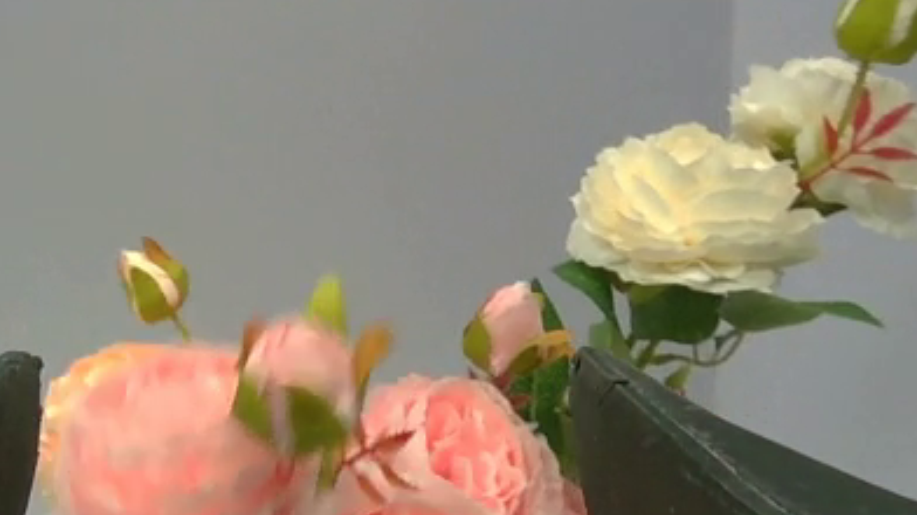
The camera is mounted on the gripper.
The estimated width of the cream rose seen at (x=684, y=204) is 7.3 cm.
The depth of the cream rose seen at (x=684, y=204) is 27.2 cm.
